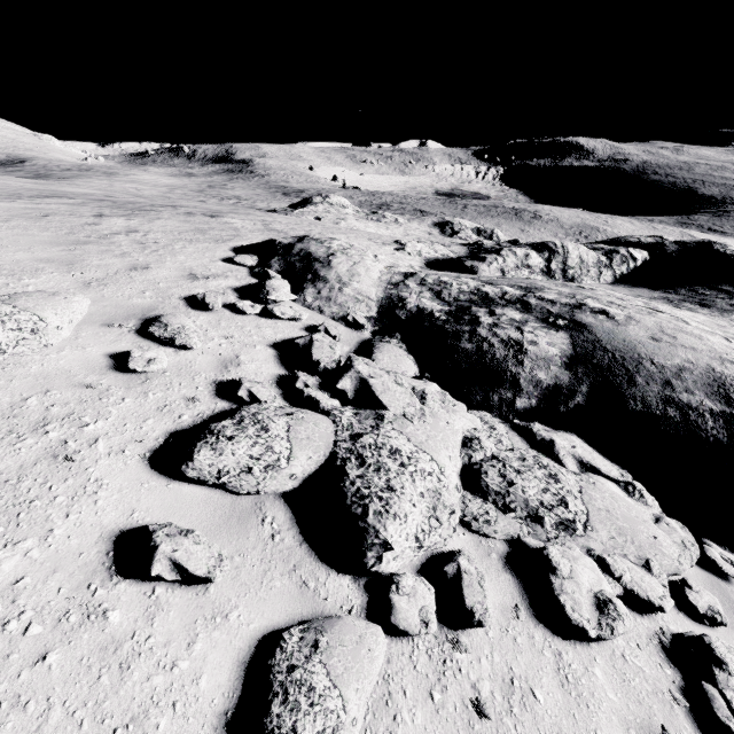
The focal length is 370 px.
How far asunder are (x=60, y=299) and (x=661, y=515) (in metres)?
9.41

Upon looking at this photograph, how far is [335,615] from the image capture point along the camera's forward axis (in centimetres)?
306

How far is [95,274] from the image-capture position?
7090 millimetres

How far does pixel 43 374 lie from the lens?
4.40 meters

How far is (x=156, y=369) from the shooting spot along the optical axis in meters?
4.96

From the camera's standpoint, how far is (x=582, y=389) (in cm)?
667

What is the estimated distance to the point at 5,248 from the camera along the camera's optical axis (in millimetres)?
7242

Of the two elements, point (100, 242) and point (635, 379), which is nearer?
point (635, 379)

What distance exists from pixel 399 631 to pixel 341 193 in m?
81.2

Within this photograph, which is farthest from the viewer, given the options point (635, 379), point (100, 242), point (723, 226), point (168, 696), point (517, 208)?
point (723, 226)

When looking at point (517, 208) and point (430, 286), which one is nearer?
point (430, 286)

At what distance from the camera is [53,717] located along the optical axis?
213 centimetres

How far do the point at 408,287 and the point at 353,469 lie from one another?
6.64 m

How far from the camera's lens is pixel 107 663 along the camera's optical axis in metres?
2.39

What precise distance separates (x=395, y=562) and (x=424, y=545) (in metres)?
0.44

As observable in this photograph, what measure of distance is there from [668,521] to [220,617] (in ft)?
19.7

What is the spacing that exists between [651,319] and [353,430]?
8.28 m

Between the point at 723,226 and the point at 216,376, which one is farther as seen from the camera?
the point at 723,226

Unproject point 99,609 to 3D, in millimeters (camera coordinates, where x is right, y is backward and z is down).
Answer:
(-1910, -2617, 1730)

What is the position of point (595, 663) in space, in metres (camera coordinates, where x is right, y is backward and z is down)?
(2.13, -3.41, 2.76)

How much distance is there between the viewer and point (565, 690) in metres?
3.12

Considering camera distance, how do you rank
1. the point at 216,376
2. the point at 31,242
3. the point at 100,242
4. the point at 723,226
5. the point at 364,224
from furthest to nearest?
the point at 723,226 > the point at 364,224 > the point at 100,242 > the point at 31,242 > the point at 216,376

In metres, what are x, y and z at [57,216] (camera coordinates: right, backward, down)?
(-8.75, -10.39, -4.27)
